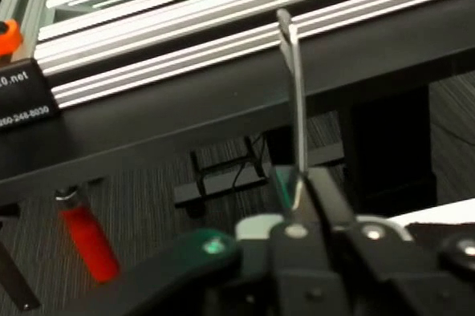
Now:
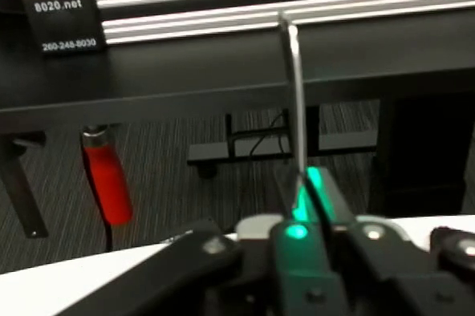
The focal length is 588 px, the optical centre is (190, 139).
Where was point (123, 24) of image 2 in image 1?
[72, 87]
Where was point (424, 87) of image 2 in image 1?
[364, 93]
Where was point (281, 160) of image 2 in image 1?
[264, 186]
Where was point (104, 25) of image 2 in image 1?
[54, 91]
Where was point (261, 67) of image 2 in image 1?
[214, 102]
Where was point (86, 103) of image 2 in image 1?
[47, 169]
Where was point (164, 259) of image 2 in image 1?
on the gripper
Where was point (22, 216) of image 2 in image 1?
[11, 291]
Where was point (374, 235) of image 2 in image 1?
on the gripper
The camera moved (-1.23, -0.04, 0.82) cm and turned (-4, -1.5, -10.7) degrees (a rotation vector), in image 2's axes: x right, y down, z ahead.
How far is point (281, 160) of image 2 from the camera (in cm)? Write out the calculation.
Same point in image 1: (264, 186)
Lens distortion: small
With the camera's turn undone = (264, 186) rotated by (4, 1.5, 10.7) degrees = (273, 160)
Shift in x = 273 − 281 = -8 px, too small to triangulate
Depth ≈ 149.6 cm
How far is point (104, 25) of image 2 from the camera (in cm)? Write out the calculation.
Same point in image 1: (54, 91)
Lens distortion: small
With the camera's turn undone = (54, 91) rotated by (4, 1.5, 10.7) degrees = (84, 27)
Shift in x = 84 − 104 = -20 px
Pixels from centre = 84 − 190 = -106 px
Depth = (focal length × move right − pixels from centre × move ahead) ÷ shift = (588 × (-1.23) − (-106) × 0.82) ÷ (-20) = (-723.24 − (-86.92)) ÷ (-20) = -636.32 ÷ (-20) = 31.8 cm
